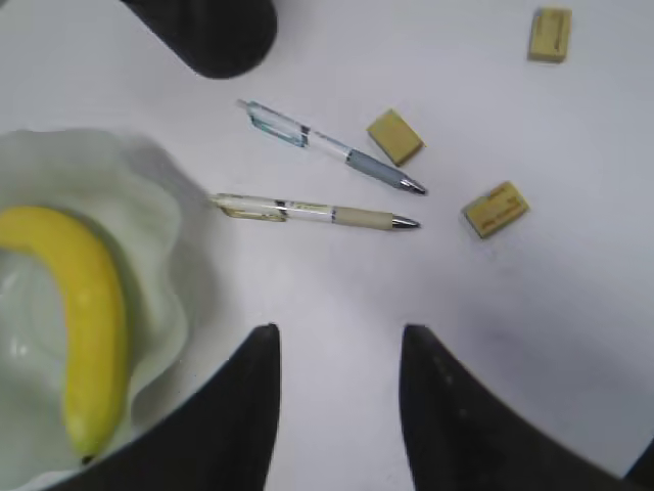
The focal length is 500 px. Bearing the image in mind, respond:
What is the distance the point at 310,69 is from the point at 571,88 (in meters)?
0.171

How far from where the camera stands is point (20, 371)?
349mm

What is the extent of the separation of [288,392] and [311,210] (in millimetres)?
117

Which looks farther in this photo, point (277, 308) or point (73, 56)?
point (73, 56)

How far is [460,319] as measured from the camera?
304 mm

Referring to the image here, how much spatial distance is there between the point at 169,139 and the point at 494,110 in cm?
22.8

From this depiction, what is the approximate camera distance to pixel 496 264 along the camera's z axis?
305 millimetres

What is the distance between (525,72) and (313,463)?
278 millimetres

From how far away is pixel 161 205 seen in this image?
31.1cm

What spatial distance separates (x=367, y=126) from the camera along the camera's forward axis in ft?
1.112

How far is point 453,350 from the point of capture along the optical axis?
0.990 feet

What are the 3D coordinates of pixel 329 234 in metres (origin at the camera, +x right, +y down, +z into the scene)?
(0.002, 0.005, 0.331)

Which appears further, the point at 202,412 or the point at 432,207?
the point at 432,207

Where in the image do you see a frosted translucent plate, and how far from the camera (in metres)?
[154, 235], 0.352 metres

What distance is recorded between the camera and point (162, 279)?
1.075 ft

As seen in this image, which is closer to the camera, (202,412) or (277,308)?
(202,412)

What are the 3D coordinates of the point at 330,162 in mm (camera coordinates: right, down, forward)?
(2, -44, 340)

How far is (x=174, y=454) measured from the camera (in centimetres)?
6.8

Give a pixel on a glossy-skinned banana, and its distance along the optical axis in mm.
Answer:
(93, 308), 313 mm
